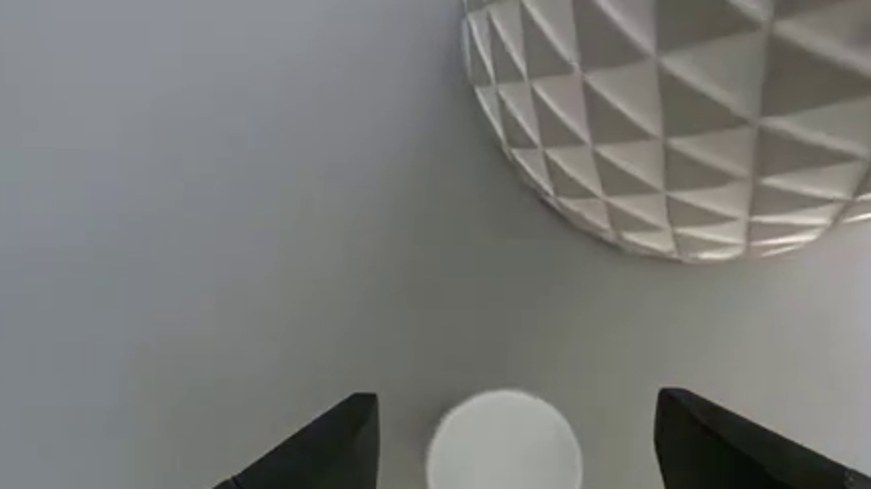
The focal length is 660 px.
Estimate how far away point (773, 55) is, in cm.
8.3
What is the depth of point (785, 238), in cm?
15.0
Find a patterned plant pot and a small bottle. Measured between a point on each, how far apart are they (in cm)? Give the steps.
Patterned plant pot: pixel (735, 97), depth: about 9.4 cm
Small bottle: pixel (507, 471), depth: about 11.5 cm
Gap in the image plane: about 6.7 cm
Depth gap = 11.5 - 9.4 = 2.1 cm
Straight-line distance = sqrt(gap in the image plane^2 + depth gap^2) = sqrt(6.7^2 + 2.1^2) = 7.0 cm
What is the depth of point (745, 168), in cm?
11.2
